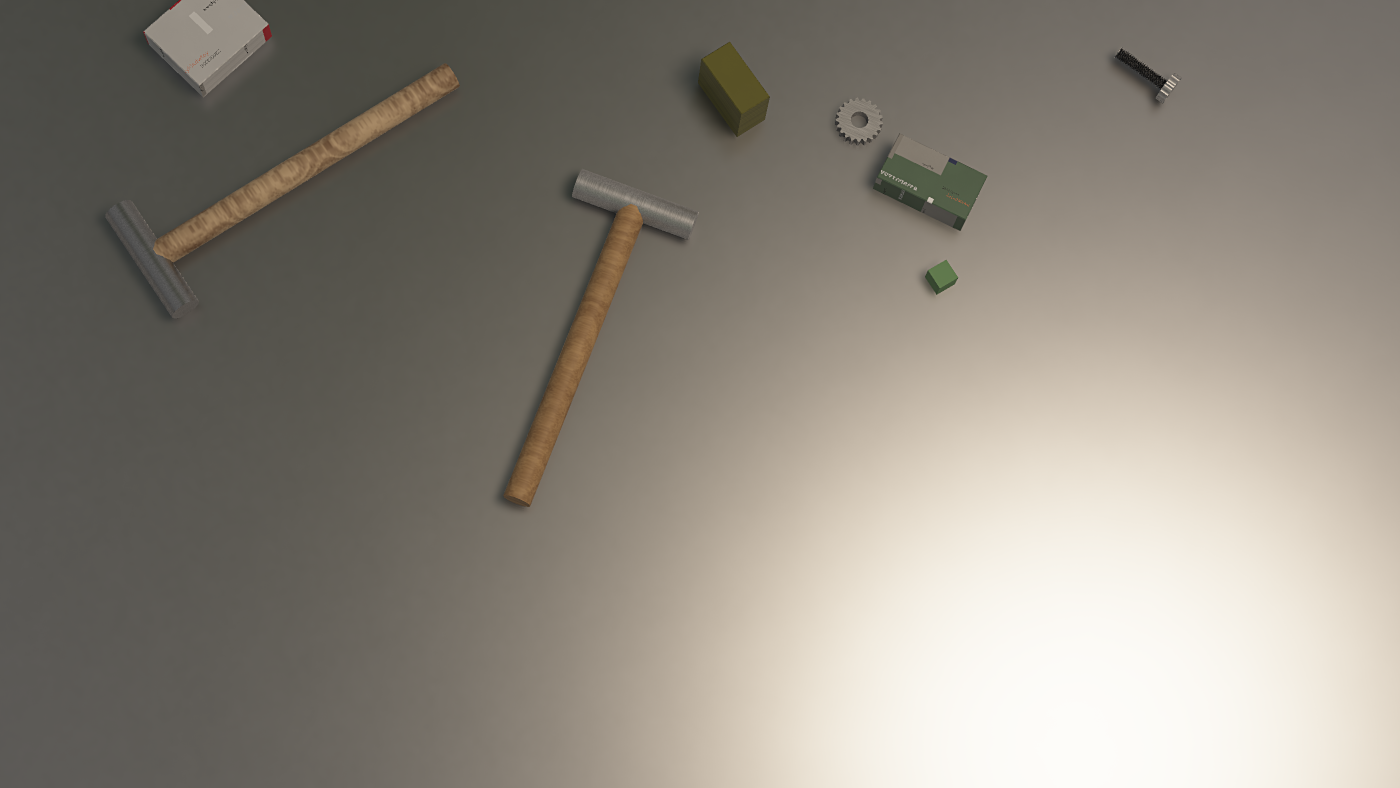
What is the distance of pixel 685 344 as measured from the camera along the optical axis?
2184mm

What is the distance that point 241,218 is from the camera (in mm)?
2175

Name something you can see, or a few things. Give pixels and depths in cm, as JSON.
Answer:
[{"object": "hammer", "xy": [262, 191], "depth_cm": 217.3}]

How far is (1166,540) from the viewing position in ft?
7.092

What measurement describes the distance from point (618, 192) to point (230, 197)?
339 millimetres

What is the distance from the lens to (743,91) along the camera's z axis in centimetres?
218.7

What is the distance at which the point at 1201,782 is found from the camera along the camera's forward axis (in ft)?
6.918

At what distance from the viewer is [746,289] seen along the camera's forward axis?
2.200 m

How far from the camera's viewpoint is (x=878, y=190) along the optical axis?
2.227m

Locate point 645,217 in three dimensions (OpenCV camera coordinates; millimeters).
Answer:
(-48, -156, 2190)

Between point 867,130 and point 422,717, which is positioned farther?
point 867,130

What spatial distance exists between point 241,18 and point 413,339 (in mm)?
329

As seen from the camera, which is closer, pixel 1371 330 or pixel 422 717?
pixel 422 717

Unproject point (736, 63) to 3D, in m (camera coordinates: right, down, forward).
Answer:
(0.032, -0.292, 2.193)

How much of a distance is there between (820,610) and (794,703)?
8.3cm

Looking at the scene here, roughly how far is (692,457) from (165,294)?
1.563ft

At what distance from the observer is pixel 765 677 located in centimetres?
211.2
